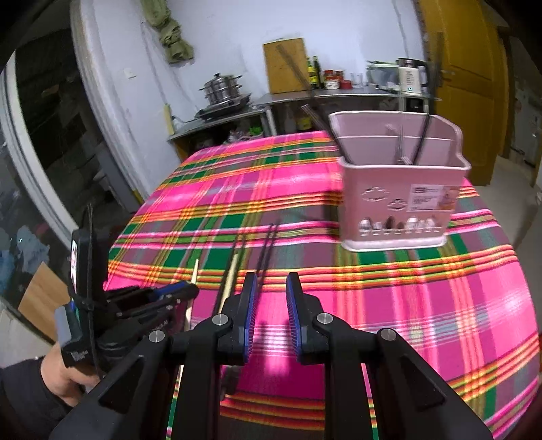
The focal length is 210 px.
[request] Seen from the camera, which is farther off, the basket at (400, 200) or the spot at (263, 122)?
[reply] the spot at (263, 122)
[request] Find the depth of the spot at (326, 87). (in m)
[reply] 1.176 m
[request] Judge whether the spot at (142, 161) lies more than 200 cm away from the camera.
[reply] nope
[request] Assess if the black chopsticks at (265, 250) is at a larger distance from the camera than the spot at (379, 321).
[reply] yep
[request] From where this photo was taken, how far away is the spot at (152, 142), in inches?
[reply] 45.4 in
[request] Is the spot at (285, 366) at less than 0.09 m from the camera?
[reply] nope
